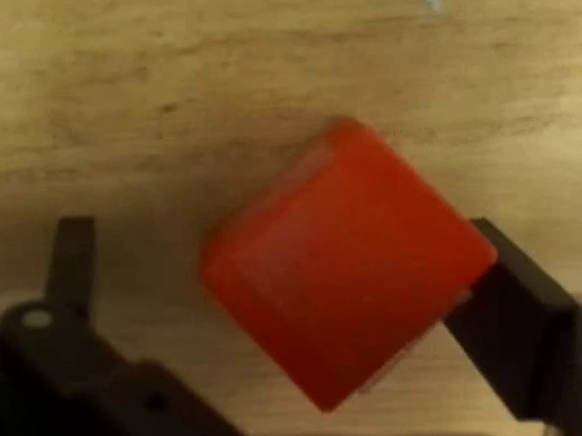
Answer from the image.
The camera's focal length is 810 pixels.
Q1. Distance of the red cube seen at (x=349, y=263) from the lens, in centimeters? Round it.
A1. The camera is 15 centimeters from the red cube seen at (x=349, y=263).

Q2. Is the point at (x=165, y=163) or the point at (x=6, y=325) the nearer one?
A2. That would be the point at (x=6, y=325).

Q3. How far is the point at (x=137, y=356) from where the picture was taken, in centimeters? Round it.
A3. Looks like 17 centimeters.

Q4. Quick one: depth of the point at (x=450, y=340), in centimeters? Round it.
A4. Maybe 19 centimeters.

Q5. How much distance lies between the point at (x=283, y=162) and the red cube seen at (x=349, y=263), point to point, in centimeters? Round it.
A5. About 3 centimeters, straight-line.

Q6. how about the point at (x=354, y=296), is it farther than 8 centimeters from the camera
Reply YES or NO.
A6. YES

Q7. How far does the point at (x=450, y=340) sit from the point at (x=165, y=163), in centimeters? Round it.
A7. The distance is about 8 centimeters.

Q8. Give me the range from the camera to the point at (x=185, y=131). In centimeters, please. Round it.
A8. It's 15 centimeters away.

